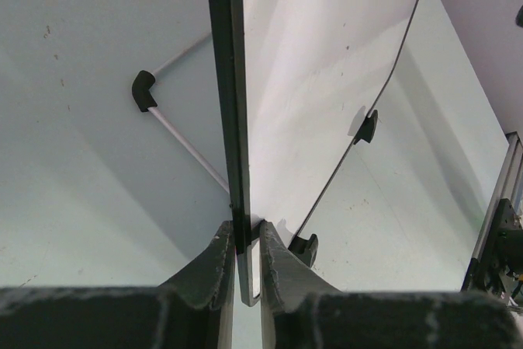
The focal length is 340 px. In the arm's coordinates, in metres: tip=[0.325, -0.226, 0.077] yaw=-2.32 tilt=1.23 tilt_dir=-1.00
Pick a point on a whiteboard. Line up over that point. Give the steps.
Whiteboard: pixel (322, 44)
Where the gripper would land: (182, 245)
Error right in the picture ≈ 0.002 m
Error up in the picture ≈ 0.066 m
Picture right, in the arm's axes = (cos(yaw), sin(yaw)) = (cos(-2.32), sin(-2.32)) = (-0.681, -0.732)
Picture up, in the arm's axes = (-sin(yaw), cos(yaw)) = (0.732, -0.681)
Move = error right × picture right + error up × picture up = 0.002 × (-0.681, -0.732) + 0.066 × (0.732, -0.681) = (0.047, -0.046) m
Target = tip + move = (0.325, -0.226) + (0.047, -0.046) = (0.372, -0.272) m
Distance to move = √(0.047² + (-0.046)²) = 0.066 m
Lined up before moving (within 0.02 m)? 0.066 ≥ 0.02, so no
